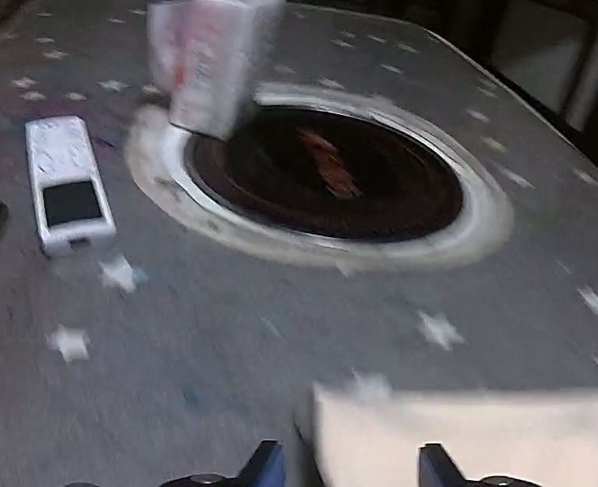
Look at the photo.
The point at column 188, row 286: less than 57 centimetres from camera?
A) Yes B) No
A) Yes

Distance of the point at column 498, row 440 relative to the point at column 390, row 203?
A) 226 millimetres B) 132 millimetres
A) 226 millimetres

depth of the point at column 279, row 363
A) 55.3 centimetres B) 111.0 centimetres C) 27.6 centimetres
C) 27.6 centimetres

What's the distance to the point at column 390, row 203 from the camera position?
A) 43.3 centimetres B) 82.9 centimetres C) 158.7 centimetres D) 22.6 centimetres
A) 43.3 centimetres

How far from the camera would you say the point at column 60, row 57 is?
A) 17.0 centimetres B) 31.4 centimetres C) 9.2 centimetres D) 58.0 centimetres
D) 58.0 centimetres

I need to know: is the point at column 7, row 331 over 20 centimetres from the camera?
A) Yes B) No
A) Yes

